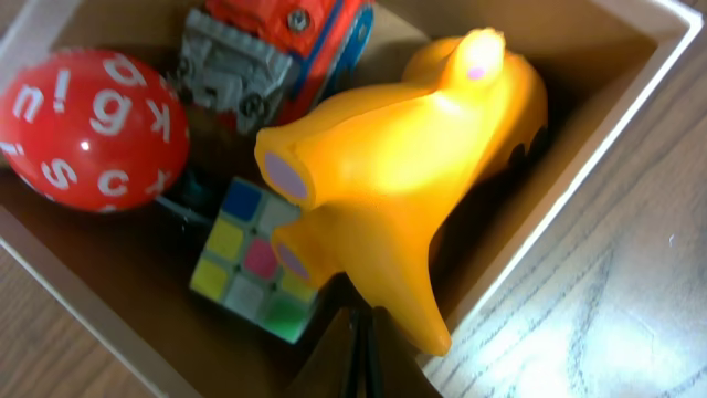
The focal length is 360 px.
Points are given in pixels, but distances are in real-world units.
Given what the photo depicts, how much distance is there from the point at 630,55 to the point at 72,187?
0.192m

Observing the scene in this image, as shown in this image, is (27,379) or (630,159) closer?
(630,159)

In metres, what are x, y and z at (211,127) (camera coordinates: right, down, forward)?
(-0.068, -0.034, 0.167)

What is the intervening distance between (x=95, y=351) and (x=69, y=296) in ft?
0.479

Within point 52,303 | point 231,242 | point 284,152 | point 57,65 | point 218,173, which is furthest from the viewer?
point 52,303

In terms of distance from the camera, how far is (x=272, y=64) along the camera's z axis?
15.3cm

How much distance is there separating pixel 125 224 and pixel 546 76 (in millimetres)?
216

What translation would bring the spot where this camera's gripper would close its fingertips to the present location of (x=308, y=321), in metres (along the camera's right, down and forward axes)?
(-0.019, 0.018, 0.057)

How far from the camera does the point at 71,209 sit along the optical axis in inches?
6.47

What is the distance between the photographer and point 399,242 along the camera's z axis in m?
0.104

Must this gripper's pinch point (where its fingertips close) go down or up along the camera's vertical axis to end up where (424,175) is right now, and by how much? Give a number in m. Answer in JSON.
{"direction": "up", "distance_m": 0.041}

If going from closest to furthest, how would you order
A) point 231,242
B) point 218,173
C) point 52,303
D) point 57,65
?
point 57,65 → point 231,242 → point 218,173 → point 52,303

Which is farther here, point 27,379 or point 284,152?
point 27,379

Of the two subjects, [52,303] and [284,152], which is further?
[52,303]

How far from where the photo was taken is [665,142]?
18.5 centimetres

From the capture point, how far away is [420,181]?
0.350 ft

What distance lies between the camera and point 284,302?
0.499 ft

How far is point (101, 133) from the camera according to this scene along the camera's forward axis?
4.82 inches

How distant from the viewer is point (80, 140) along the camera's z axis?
120 millimetres

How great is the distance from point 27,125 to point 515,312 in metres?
0.227

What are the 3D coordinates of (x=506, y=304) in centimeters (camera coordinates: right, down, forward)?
(8.2, 5.7, 19.5)

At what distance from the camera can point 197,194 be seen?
178 mm

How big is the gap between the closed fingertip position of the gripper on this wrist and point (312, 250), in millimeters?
40

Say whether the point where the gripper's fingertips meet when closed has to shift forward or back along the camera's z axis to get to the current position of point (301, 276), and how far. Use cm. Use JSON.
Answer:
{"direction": "forward", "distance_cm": 4.9}

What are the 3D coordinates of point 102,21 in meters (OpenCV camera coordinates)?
(-0.107, -0.075, 0.149)

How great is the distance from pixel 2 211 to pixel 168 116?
0.072 m

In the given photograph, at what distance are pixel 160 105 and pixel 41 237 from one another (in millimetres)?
69
